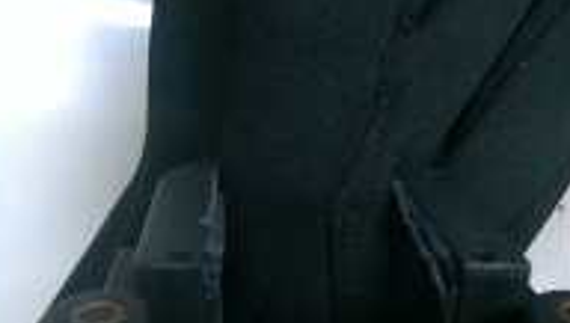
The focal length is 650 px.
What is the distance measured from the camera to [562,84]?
10.9 cm

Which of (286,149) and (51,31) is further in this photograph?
(51,31)

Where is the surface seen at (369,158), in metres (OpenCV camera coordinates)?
(0.012, 0.000, 0.097)

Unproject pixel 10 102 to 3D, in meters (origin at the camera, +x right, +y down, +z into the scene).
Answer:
(-0.059, -0.013, 0.139)

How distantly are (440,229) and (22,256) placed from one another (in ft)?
0.304

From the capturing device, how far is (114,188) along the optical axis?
142mm

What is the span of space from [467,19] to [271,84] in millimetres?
33

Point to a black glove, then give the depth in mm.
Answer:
[328,51], 98 mm

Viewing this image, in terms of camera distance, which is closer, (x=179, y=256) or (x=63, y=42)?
(x=179, y=256)

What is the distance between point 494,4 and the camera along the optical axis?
106mm

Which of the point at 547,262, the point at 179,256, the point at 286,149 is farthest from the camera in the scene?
the point at 547,262

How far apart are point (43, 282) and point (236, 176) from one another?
0.063 metres

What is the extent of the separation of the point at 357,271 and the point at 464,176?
1.03 inches

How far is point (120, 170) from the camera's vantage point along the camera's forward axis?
0.467 feet

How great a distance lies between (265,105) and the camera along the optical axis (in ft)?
0.323

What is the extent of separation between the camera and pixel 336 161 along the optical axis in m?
0.096

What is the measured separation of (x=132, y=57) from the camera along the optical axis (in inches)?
5.79

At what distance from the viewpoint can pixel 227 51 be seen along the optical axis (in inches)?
4.07
